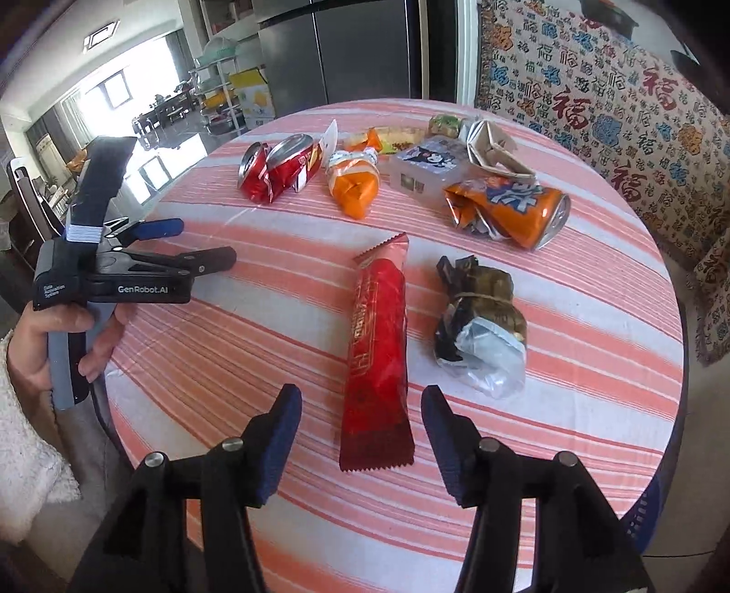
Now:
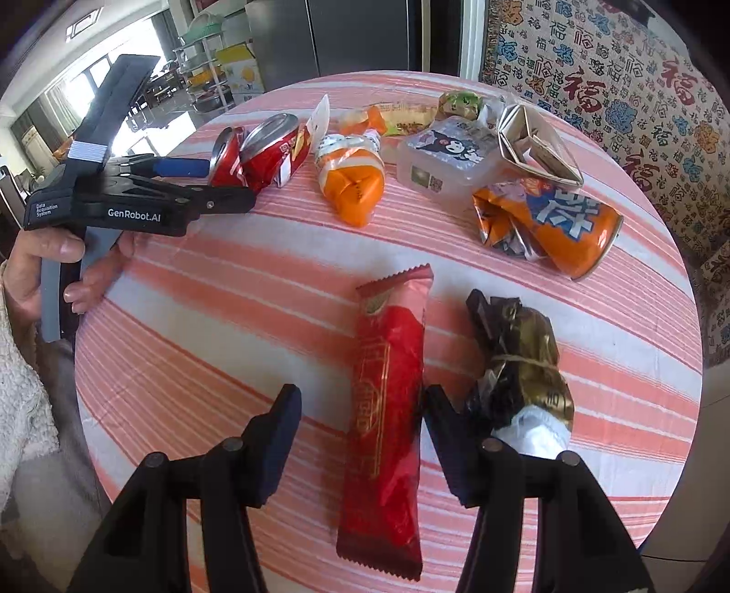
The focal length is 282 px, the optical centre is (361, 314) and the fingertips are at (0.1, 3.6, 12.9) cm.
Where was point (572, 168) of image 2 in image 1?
[526, 165]
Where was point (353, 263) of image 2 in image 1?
[354, 242]
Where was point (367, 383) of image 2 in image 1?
[361, 307]
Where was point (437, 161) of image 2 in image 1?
[419, 169]
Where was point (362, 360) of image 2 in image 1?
[357, 296]
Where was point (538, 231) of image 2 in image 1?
[494, 211]
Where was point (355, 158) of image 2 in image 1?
[356, 166]
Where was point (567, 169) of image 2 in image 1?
[521, 166]
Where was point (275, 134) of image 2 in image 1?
[294, 149]
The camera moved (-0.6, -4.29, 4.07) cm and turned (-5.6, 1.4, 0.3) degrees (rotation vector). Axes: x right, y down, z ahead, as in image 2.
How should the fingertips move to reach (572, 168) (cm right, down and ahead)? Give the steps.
In image 1: (526, 165)
Lens distortion: too large to triangulate
Estimated depth ≈ 11.7 cm
Right of the camera ≈ 12.8 cm
Down from the camera ≈ -8.9 cm
Offset = (right, down, depth) - fingertips = (12.8, -8.9, 11.7) - (0.1, 3.6, 12.9) = (12.7, -12.5, -1.2) cm
Would closing now pinch that exact spot? no
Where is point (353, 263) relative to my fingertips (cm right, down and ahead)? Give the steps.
In image 1: (354, 242)
Lens distortion: small
Without the rotation = (354, 242) rotated by (5.6, -1.4, -0.3) degrees = (346, 212)
Disparity in y = 212 - 263 = -51 px
Pixels from centre = 212 - 314 = -102 px
Depth = (focal length · move down - pixels from centre · move ahead) / disparity = (282 · (-4.29) - (-102) · 4.07) / (-51) = (-1209.78 - (-415.14)) / (-51) = -794.64 / (-51) = 15.6 cm
Right of the camera = (x - centre x) · depth / focal length = (353 - 361) · 15.6 / 282 = -0.4 cm
Down from the camera = (y - centre y) · depth / focal length = (263 - 314) · 15.6 / 282 = -2.8 cm
Offset = (right, down, depth) - fingertips = (-0.4, -2.8, 15.6) - (0.1, 3.6, 12.9) = (-0.5, -6.4, 2.7) cm
Would closing now pinch that exact spot? no
